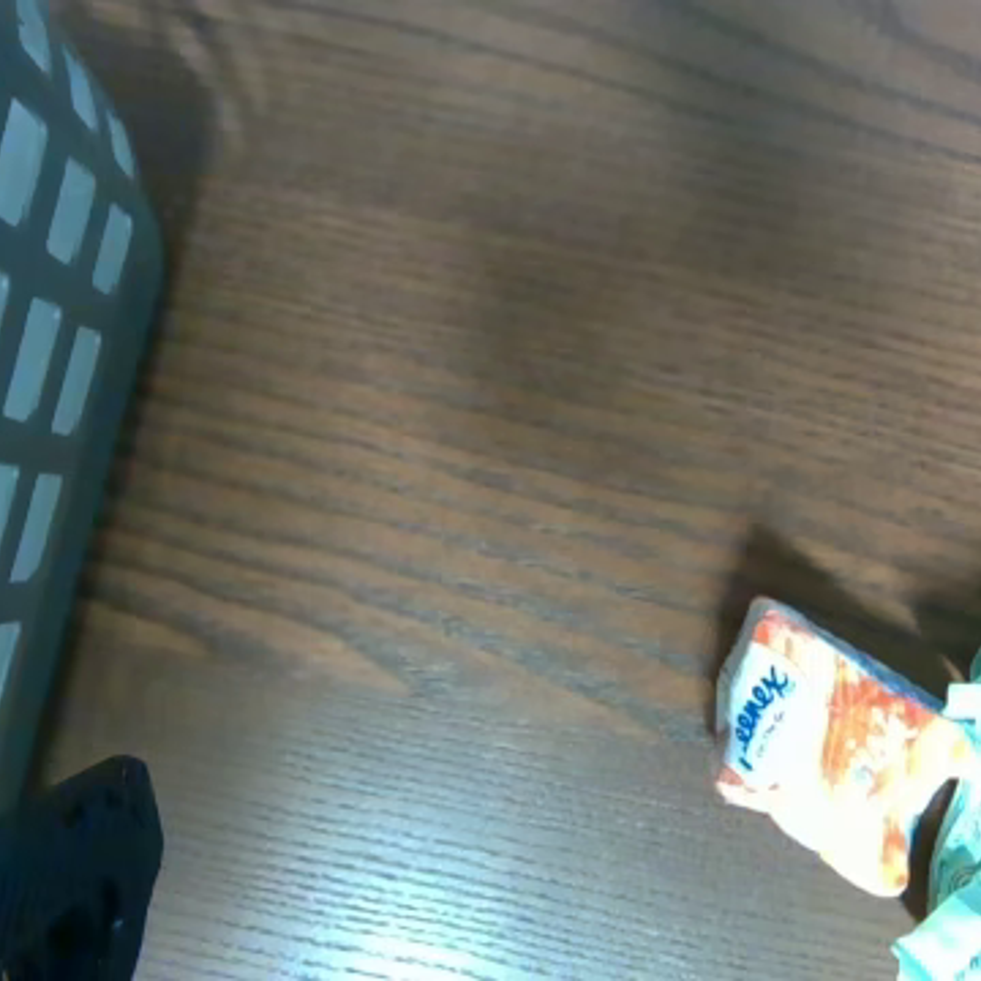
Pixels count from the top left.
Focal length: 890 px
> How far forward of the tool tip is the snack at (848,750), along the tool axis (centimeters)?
~9.5 cm
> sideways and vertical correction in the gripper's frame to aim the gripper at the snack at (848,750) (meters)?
0.066 m right, 0.079 m down
